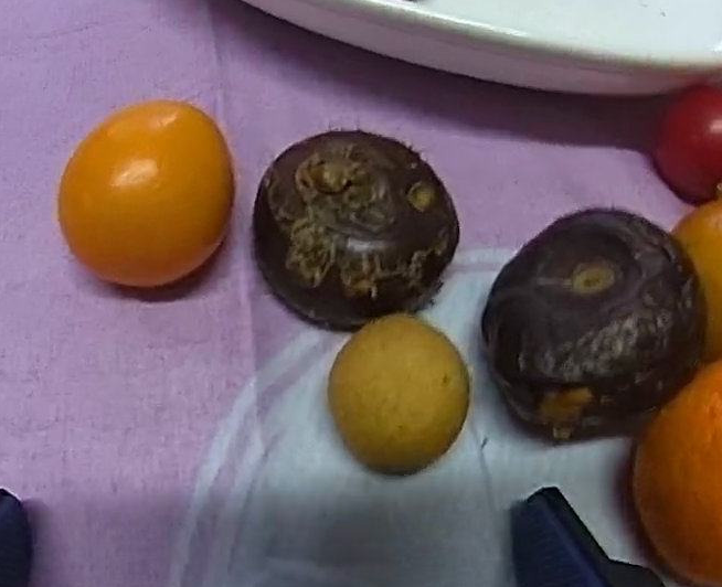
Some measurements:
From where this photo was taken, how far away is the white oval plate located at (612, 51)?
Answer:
~14.5 centimetres
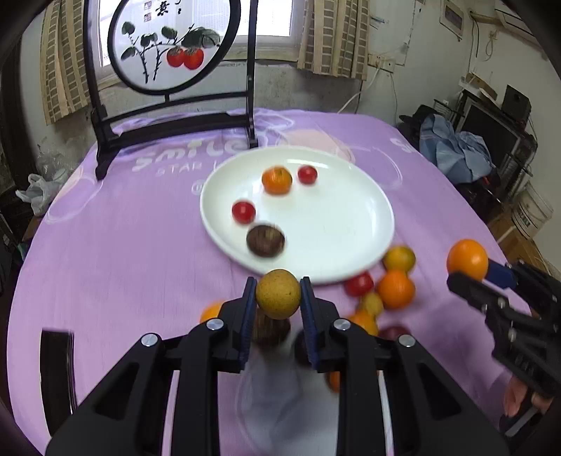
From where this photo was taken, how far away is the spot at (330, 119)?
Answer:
~51.5 centimetres
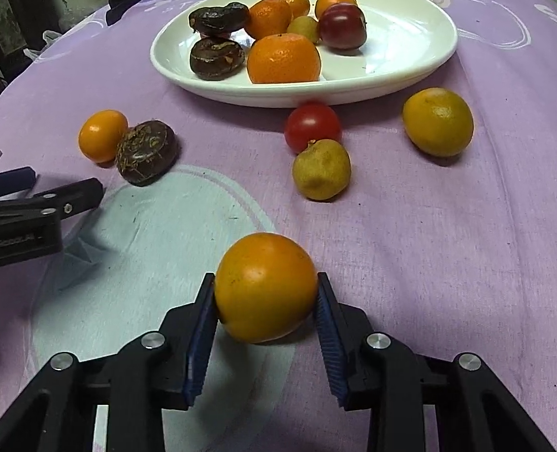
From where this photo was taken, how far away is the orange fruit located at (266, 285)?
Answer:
~10.0 centimetres
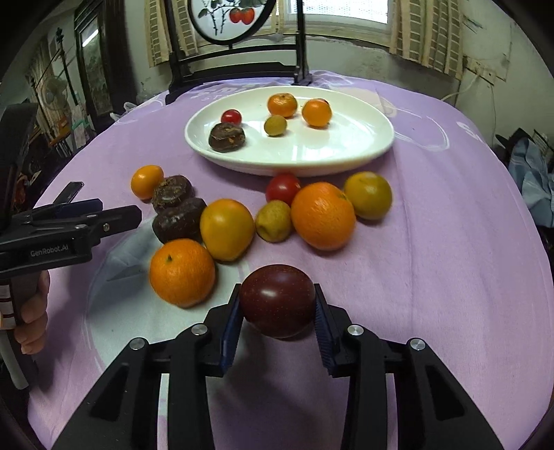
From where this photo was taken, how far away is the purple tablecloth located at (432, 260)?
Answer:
~13.5 centimetres
